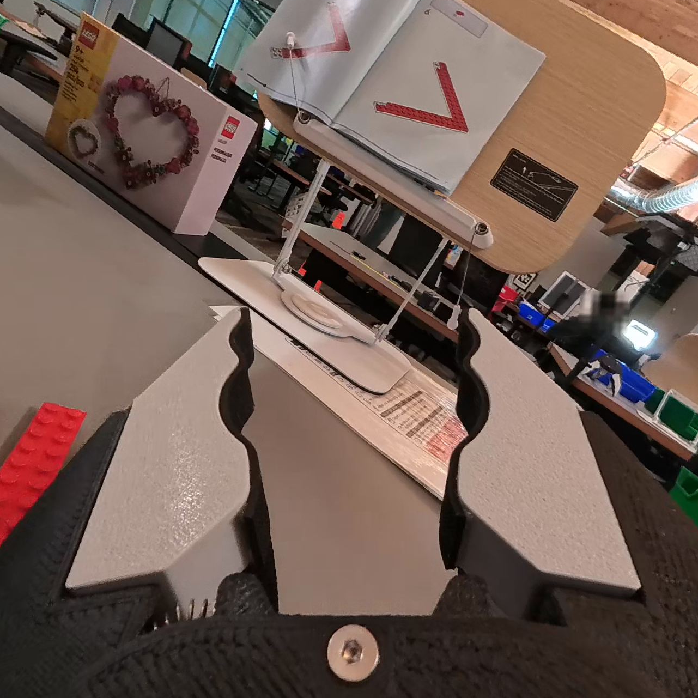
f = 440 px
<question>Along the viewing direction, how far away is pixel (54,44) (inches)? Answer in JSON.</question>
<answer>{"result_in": 115.5}</answer>
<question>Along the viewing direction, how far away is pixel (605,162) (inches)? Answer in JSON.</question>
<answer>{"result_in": 15.1}</answer>
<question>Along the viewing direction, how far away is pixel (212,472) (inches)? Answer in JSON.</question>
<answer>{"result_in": 3.1}</answer>
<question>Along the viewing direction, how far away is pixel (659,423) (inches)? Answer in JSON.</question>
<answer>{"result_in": 61.3}</answer>
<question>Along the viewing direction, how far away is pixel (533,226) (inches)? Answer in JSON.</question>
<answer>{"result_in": 15.3}</answer>
